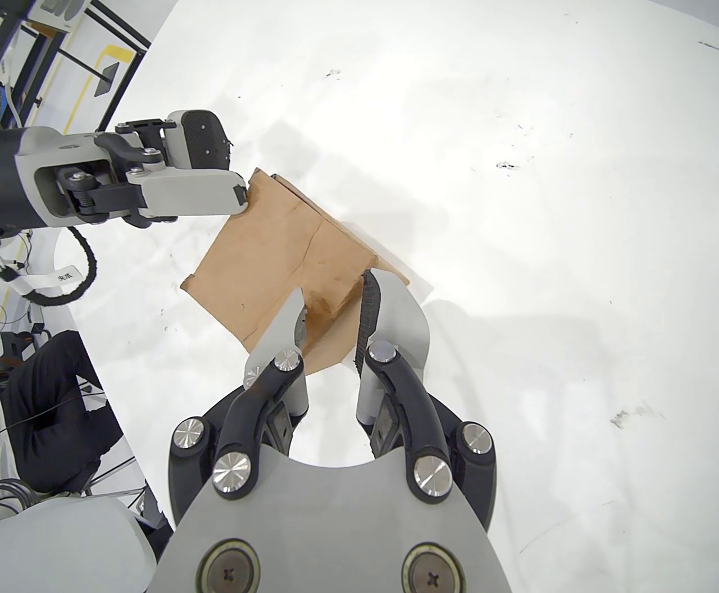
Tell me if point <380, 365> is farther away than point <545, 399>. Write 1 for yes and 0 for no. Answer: 0
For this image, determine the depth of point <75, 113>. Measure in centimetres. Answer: 199.7 centimetres
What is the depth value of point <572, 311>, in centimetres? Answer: 14.3 centimetres
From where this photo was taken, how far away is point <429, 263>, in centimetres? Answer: 18.2 centimetres
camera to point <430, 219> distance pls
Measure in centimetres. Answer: 18.5 centimetres
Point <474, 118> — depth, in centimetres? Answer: 17.8 centimetres
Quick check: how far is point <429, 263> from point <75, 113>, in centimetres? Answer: 314.0 centimetres
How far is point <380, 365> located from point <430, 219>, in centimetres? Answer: 13.5 centimetres
